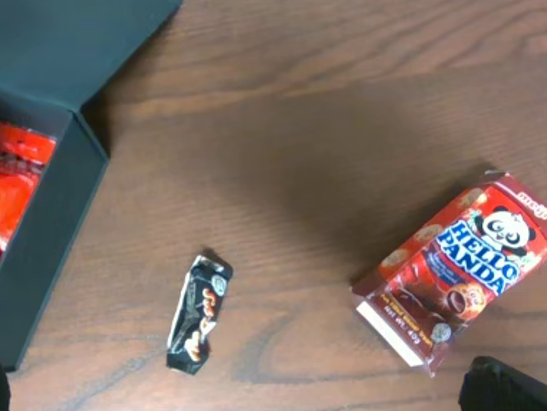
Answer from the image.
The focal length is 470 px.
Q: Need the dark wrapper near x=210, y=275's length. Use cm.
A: That's around 8.0 cm.
